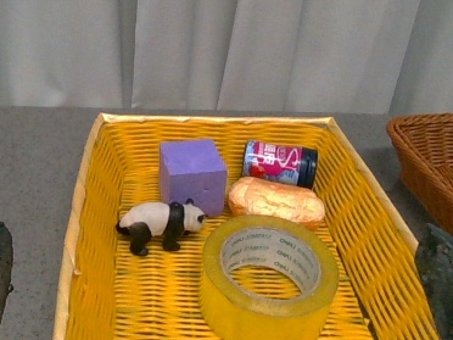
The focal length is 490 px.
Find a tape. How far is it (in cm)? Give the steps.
Position in the image: (269, 327)
Opposite edges: (201, 281), (334, 291)
Span in pixels = sqrt((334 - 201)^2 + (291 - 281)^2) = 133 px
Physical span: about 10.3 cm
Depth = focal length * physical span / span in pixels = 490 * 10.3 / 133 = 37.9 cm
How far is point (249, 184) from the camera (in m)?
0.487
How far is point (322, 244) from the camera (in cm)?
41.4
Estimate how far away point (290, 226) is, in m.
0.432
